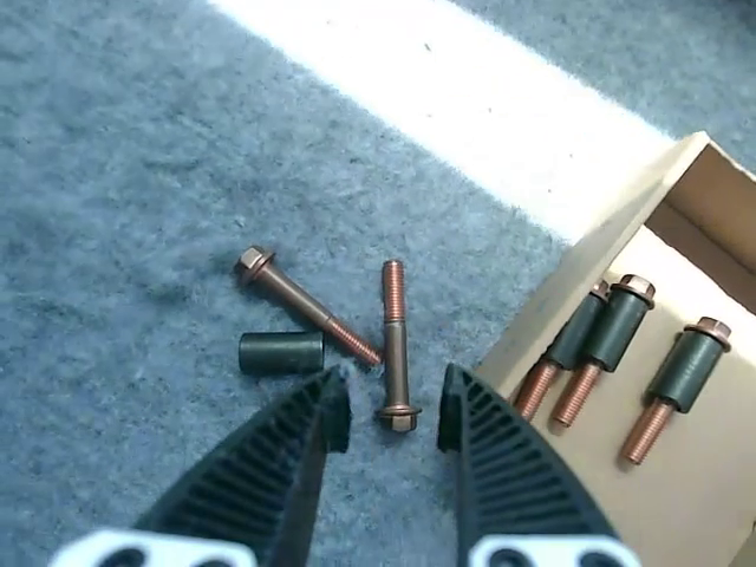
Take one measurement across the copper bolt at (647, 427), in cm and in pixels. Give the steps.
Real span ≈ 3.2 cm
Opposite edges: (627, 460), (665, 400)
Apparent span = √((665 - 627)² + (460 - 400)²) = 71 px
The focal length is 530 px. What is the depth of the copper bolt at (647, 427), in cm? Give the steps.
Distance = focal length · real span / apparent span = 530 · 3.2 / 71 = 23.9 cm
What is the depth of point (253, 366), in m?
0.222
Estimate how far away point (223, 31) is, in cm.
25.2
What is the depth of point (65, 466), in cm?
22.0
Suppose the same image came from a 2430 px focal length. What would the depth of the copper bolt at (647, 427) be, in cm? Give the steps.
Distance = focal length · real span / apparent span = 2430 · 3.2 / 71 = 109.5 cm
